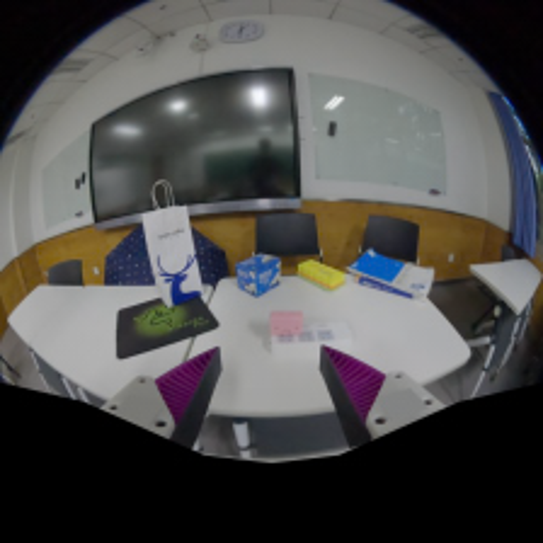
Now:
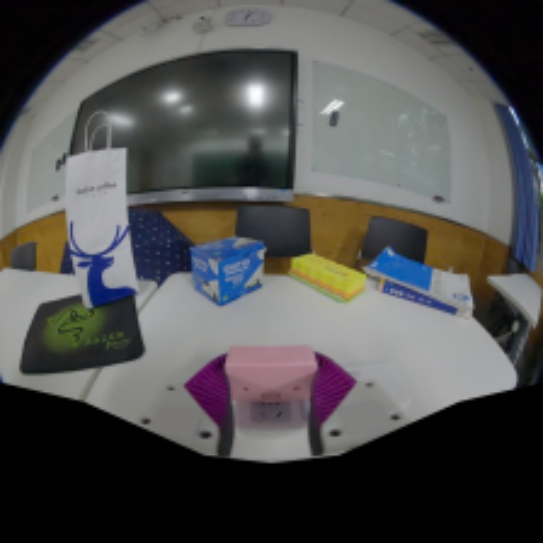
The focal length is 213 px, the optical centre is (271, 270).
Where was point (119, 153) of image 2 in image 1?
[182, 210]
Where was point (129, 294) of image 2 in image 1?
[197, 295]
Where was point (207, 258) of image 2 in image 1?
[248, 271]
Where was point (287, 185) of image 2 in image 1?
[295, 193]
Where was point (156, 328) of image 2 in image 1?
[222, 312]
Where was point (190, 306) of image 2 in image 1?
[239, 299]
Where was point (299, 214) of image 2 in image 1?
[307, 219]
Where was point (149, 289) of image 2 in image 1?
[208, 291]
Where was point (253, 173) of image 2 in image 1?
[266, 186]
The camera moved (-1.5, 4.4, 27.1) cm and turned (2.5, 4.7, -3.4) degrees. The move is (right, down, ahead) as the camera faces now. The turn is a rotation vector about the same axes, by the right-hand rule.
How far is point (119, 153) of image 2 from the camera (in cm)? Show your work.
Match in image 1: (182, 210)
Lens distortion: too large to triangulate
Depth by eye ≈ 25.5 cm
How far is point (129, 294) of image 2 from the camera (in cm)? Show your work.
Match in image 1: (197, 295)
Lens distortion: too large to triangulate
Depth by eye ≈ 34.3 cm
